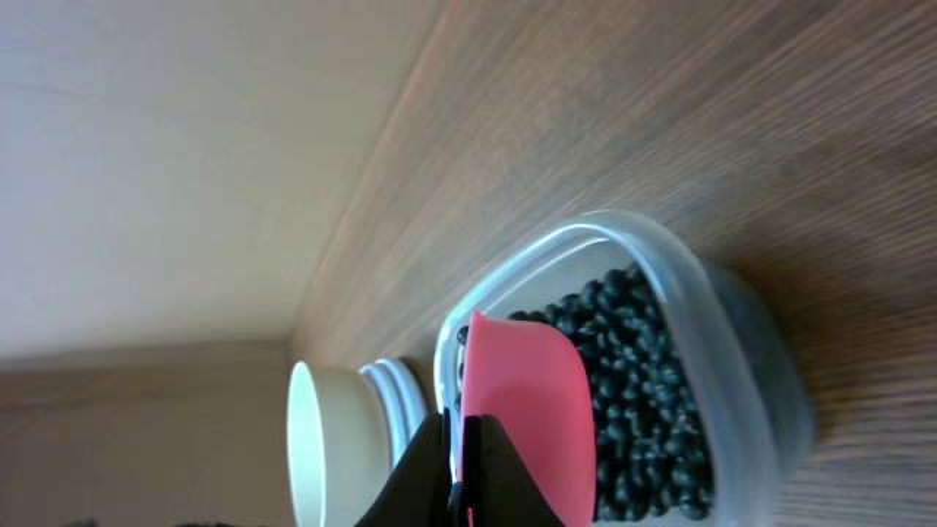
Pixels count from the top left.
Operator: What lateral offset separates the bowl at pixel column 747, row 387 from the gripper's fingertips?
Robot: right by 0.070 m
Operator: how far away is the bowl at pixel column 747, row 387 from the camera in this shot
Robot: 0.117 m
